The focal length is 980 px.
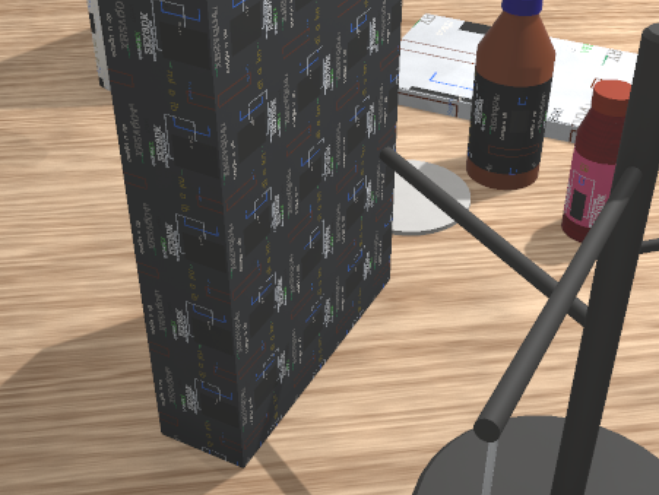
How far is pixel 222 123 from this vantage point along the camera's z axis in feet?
1.38

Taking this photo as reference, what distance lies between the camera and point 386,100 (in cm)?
57.9

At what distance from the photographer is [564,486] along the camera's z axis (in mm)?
472

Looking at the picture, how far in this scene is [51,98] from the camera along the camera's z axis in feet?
2.92

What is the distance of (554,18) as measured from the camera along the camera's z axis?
1039 millimetres

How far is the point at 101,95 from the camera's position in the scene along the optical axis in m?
0.90

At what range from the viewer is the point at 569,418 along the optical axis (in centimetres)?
45.0

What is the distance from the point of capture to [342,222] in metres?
0.57

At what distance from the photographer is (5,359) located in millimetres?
621
